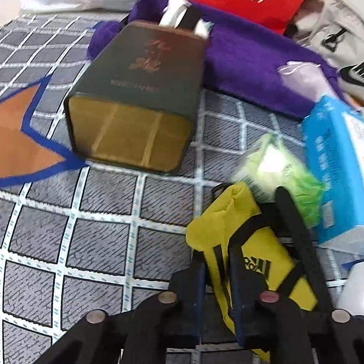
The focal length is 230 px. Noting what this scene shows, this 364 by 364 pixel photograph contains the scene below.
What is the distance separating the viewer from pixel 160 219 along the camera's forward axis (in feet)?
0.505

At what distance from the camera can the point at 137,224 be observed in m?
0.149

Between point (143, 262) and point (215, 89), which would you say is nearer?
point (143, 262)

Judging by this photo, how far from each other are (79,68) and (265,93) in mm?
202

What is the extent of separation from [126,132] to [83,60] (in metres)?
0.152

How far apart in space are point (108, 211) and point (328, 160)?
19.1cm

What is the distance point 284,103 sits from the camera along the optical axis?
232mm

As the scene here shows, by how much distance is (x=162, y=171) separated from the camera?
17.1 cm

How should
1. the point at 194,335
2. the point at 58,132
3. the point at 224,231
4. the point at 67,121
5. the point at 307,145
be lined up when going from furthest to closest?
the point at 307,145 → the point at 58,132 → the point at 67,121 → the point at 224,231 → the point at 194,335

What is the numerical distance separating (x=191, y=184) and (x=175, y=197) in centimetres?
1.6

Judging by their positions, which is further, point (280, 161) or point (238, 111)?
point (238, 111)

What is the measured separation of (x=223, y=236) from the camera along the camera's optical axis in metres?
0.106

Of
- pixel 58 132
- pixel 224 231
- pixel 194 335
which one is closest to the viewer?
pixel 194 335

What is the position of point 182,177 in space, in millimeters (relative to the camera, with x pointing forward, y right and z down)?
(175, 1, -4)

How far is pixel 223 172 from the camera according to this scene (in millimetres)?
187

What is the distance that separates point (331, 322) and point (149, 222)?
0.397 ft

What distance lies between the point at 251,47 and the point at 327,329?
0.394 meters

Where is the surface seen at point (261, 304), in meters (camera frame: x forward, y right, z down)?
(0.067, 0.026, 0.041)

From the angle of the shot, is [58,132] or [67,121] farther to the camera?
[58,132]

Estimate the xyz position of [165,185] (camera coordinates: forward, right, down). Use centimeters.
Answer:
(16.8, -1.2, 0.3)

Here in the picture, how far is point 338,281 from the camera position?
157mm

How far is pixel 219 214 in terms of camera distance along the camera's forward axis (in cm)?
11.0

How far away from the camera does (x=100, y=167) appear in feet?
0.536
